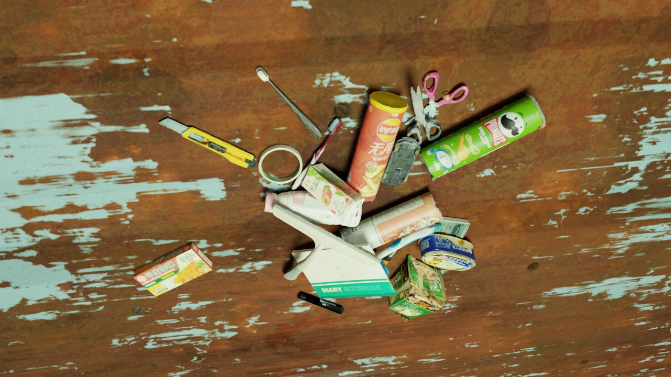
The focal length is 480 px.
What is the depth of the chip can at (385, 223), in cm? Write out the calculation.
Edges: (346, 242), (436, 204)
Physical size parallel to the image plane ≈ 21.2 cm
Size in the image = √((436 - 346)² + (242 - 204)²) = 98 px
Distance = focal length · physical size / size in the image = 480 · 21.2 / 98 = 103.8 cm
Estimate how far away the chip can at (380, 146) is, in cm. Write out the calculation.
Edges: (393, 93), (357, 191)
Physical size parallel to the image plane ≈ 20.2 cm
Size in the image = √((393 - 357)² + (191 - 93)²) = 104 px
Distance = focal length · physical size / size in the image = 480 · 20.2 / 104 = 93.2 cm
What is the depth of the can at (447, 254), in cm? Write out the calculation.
Edges: (420, 248), (475, 256)
Physical size parallel to the image plane ≈ 13.0 cm
Size in the image = √((475 - 420)² + (256 - 248)²) = 56 px
Distance = focal length · physical size / size in the image = 480 · 13.0 / 56 = 111.4 cm
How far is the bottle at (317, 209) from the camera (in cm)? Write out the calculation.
Edges: (265, 197), (360, 218)
Physical size parallel to the image plane ≈ 20.2 cm
Size in the image = √((360 - 265)² + (218 - 197)²) = 97 px
Distance = focal length · physical size / size in the image = 480 · 20.2 / 97 = 100.0 cm
